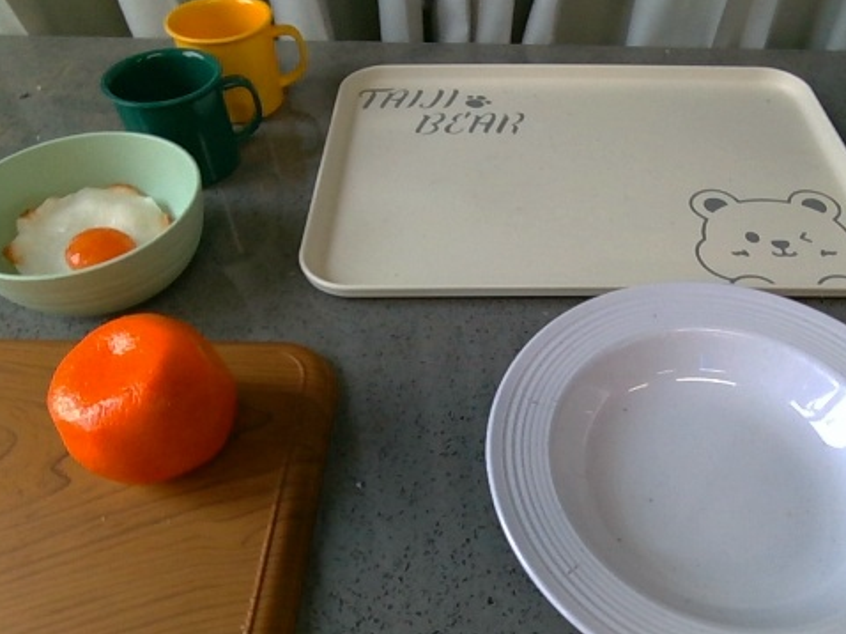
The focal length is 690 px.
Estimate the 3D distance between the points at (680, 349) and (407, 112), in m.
0.31
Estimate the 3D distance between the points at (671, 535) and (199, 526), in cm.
21.8
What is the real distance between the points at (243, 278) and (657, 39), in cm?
44.6
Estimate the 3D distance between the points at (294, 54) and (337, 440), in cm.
37.0
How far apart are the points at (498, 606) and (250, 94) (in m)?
0.41
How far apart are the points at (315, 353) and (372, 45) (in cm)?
38.1
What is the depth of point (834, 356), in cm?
36.5
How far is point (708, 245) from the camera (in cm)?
46.3
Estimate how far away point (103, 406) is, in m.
0.28
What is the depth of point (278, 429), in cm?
34.5
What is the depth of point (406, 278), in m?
0.43
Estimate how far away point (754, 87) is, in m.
0.61
